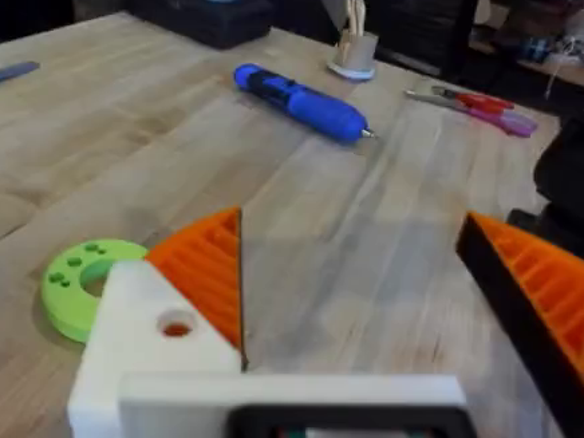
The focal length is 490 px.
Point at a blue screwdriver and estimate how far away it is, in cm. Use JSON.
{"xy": [311, 107], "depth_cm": 62.0}
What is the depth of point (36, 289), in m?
0.356
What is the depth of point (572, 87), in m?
1.731
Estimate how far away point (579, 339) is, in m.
0.113
